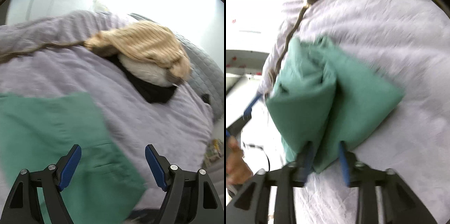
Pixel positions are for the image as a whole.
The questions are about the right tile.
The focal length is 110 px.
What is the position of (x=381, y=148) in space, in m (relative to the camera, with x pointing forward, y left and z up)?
(0.109, -0.050, -0.040)

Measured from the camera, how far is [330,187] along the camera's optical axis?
0.15m

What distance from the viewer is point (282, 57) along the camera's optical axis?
484 mm

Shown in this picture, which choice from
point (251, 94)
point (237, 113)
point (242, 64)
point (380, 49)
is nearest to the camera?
point (380, 49)

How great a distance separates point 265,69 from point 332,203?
825 millimetres

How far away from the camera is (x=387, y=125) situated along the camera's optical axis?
10.8 centimetres

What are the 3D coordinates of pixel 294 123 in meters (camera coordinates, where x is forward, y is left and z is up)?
(0.095, 0.042, -0.011)

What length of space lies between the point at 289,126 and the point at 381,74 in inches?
4.55

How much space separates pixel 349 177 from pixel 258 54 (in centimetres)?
379.6

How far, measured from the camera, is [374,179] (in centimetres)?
6.2

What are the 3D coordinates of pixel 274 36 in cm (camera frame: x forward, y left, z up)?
(134.8, 112.8, 146.8)

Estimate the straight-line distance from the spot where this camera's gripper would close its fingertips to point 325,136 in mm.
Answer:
18

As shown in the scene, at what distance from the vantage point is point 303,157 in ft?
0.28

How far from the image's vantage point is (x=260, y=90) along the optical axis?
2.087ft

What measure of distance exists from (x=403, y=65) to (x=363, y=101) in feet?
0.20

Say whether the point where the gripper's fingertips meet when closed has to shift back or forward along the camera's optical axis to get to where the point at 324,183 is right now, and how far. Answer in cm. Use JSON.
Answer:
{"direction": "forward", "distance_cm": 3.8}

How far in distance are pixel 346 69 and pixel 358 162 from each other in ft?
0.36

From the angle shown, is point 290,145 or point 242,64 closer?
point 290,145

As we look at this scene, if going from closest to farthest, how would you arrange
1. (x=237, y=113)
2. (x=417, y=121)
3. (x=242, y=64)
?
(x=417, y=121)
(x=237, y=113)
(x=242, y=64)

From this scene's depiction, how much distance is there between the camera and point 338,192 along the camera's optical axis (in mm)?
140

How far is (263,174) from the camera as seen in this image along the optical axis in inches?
2.17

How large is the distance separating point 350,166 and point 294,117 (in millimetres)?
66

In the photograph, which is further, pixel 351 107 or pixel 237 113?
pixel 237 113

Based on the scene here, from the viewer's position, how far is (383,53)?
4.37 inches

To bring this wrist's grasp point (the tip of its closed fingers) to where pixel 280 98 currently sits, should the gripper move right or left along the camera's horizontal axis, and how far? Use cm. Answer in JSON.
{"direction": "left", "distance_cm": 3.4}

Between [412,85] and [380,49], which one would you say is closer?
[412,85]

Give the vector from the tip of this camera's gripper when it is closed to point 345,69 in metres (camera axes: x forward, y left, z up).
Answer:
(0.006, -0.024, 0.098)
